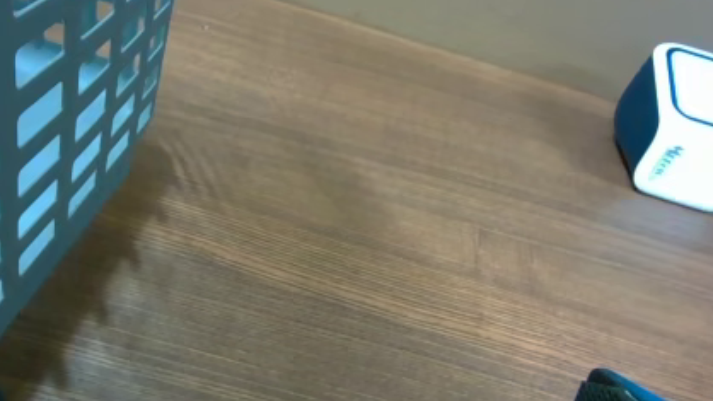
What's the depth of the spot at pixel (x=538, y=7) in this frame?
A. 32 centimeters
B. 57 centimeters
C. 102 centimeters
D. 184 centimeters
B
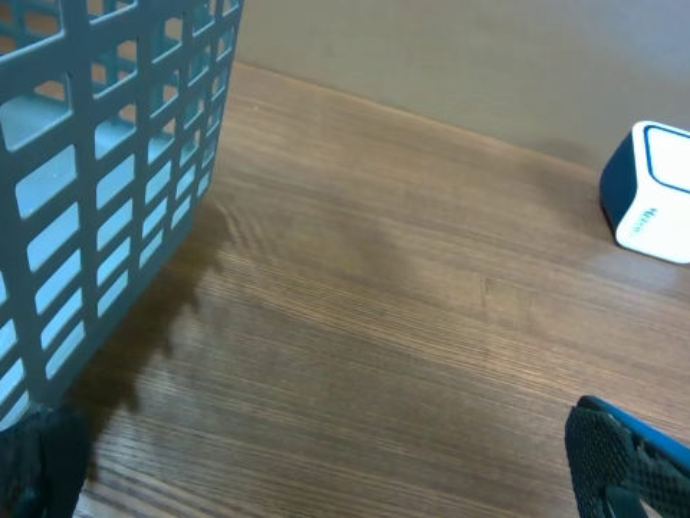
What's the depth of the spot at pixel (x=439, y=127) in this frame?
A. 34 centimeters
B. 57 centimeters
B
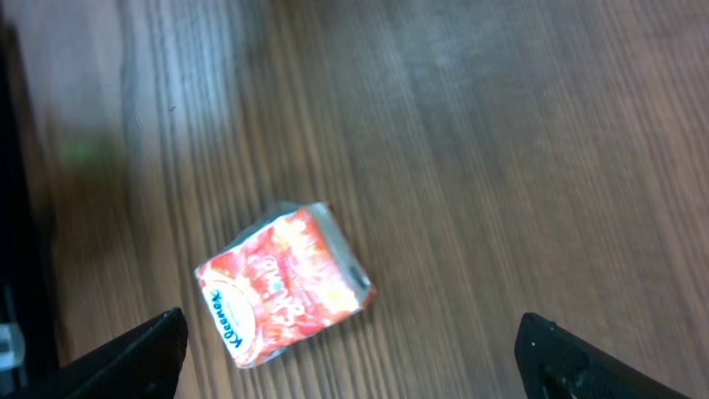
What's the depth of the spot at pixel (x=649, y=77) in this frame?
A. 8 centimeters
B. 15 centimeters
B
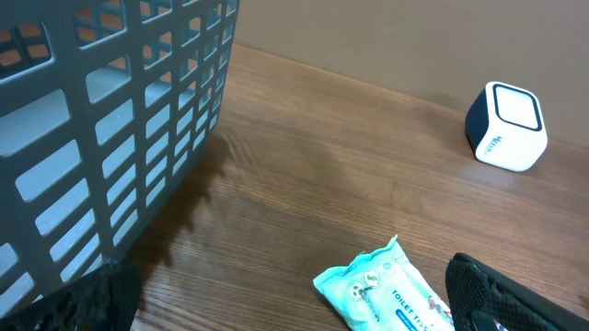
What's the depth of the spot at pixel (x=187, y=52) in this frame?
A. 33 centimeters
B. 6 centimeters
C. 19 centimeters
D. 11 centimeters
C
